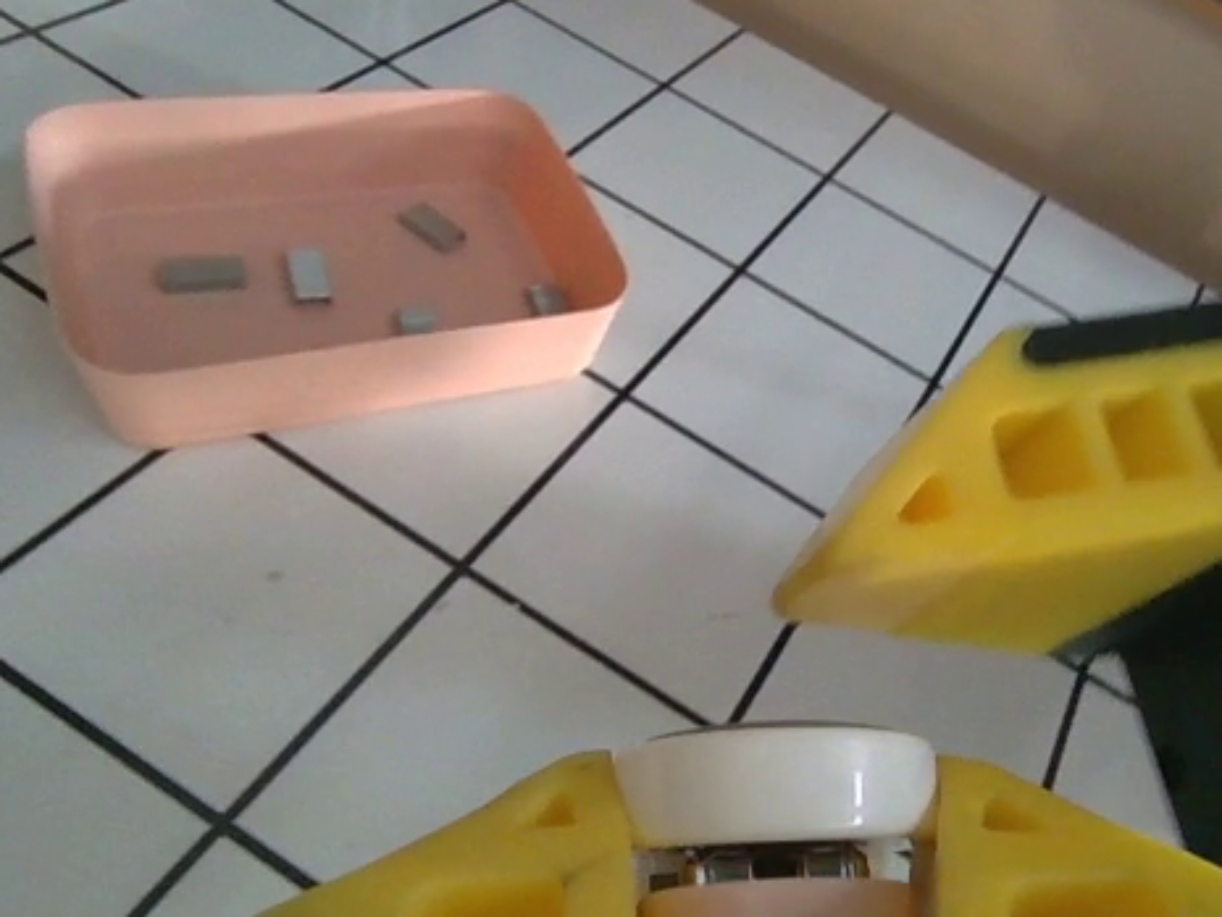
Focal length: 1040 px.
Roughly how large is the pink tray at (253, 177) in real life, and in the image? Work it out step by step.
True span: about 18.6 cm
Opposite edges: (51, 288), (588, 199)
Apparent span = sqrt((588 - 51)^2 + (288 - 199)^2) = 544 px
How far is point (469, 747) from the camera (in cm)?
29.9
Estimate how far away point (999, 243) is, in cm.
54.6
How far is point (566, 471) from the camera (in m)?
0.371
